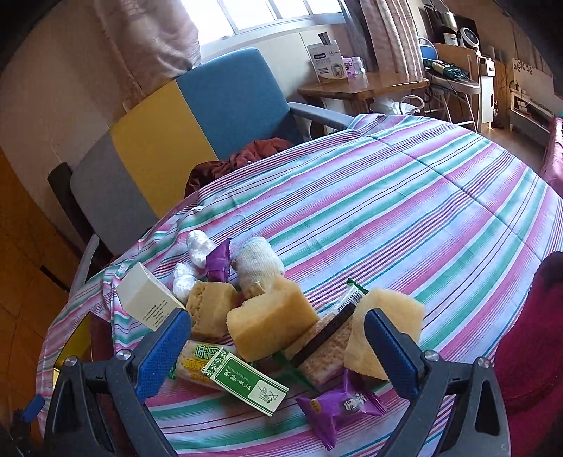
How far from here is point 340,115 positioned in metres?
0.58

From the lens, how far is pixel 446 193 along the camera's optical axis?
0.25 metres

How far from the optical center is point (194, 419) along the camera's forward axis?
0.17 m

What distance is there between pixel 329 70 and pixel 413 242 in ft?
3.35

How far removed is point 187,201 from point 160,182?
19.24 inches

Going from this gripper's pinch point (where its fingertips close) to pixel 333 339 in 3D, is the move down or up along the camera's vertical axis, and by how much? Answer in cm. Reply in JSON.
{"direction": "down", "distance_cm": 4.5}

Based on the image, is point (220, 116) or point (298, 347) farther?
point (220, 116)

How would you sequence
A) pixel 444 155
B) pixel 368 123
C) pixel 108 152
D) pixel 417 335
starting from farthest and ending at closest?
pixel 108 152, pixel 368 123, pixel 444 155, pixel 417 335

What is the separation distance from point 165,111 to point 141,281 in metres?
0.82

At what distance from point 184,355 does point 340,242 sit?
0.24 meters

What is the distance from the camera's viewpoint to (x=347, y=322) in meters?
0.17

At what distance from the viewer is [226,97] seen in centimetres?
71.3

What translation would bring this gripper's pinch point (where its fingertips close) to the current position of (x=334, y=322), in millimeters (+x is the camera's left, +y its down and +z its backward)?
(-50, 32, -48)

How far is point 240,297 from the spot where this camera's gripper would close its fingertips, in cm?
13.7

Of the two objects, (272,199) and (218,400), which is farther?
(272,199)

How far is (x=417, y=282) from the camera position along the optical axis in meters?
0.20

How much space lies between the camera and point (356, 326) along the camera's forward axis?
14.9 cm

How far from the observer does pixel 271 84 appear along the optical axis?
724mm

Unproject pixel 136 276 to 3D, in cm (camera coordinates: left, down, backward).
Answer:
(16.4, 3.6, -21.2)

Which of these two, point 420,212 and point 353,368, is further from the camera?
point 420,212

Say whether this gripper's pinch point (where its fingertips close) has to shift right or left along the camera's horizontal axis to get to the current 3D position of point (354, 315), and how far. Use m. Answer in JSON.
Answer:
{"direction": "right", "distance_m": 0.061}

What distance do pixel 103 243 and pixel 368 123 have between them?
126.7 centimetres

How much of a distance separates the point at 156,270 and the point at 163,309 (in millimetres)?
155

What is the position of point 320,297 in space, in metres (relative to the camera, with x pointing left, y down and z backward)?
(-0.048, 0.058, -0.231)

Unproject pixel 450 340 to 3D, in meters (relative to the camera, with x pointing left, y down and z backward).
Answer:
(-0.164, 0.090, -0.140)

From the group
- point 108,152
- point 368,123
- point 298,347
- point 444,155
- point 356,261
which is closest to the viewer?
point 298,347

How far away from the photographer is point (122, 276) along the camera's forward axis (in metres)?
0.40
